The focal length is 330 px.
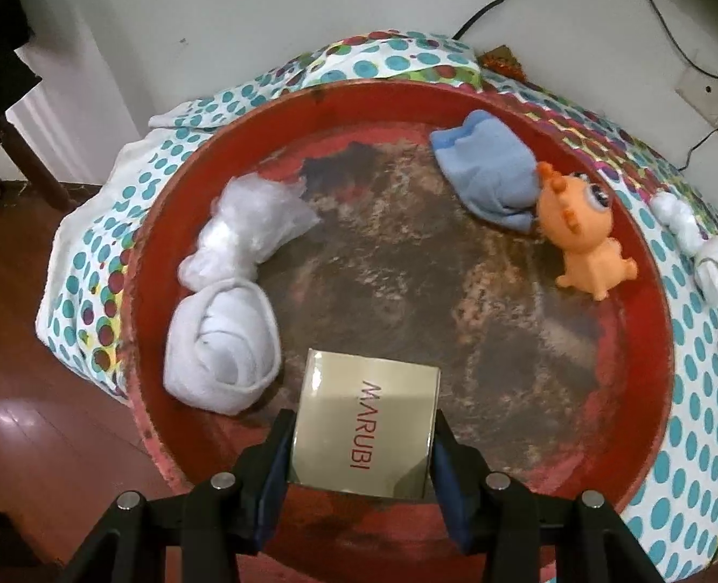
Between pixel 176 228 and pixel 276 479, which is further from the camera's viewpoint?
pixel 176 228

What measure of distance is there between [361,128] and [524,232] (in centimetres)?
14.4

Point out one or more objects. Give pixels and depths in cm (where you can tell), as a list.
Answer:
- round red tray (656,334)
- blue sock (489,170): 18.5 cm
- clear plastic bag (252,226)
- beige MARUBI box (366,423): 9.2 cm
- orange toy (581,237): 14.5 cm
- white rolled sock (223,348): 11.7 cm

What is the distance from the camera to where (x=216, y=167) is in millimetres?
190

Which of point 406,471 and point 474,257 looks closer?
point 406,471

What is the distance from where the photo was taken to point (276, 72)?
1.339ft

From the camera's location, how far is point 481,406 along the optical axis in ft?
0.504

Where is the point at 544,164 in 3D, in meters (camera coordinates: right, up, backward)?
(0.108, 0.078, -0.163)

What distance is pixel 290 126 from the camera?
0.217 meters

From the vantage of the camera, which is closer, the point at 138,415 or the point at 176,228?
the point at 138,415

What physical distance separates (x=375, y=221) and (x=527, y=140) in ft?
0.484

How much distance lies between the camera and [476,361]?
164 millimetres

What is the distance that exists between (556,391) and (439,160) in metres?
0.172

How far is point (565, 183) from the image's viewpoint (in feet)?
0.472

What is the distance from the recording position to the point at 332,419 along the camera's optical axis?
0.093m

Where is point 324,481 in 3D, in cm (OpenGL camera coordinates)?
(-1.0, -5.5, -8.5)

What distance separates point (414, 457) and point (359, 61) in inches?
13.17

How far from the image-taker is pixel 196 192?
0.181 meters
